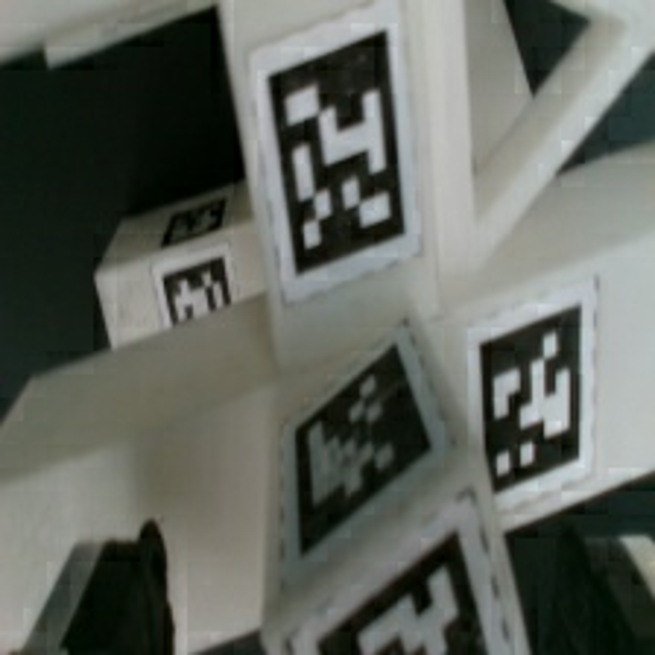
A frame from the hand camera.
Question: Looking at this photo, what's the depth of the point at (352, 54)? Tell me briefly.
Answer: 0.081 meters.

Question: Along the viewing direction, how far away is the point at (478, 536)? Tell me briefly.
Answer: 0.062 meters from the camera.

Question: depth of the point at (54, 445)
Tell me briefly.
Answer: 0.093 meters, roughly.

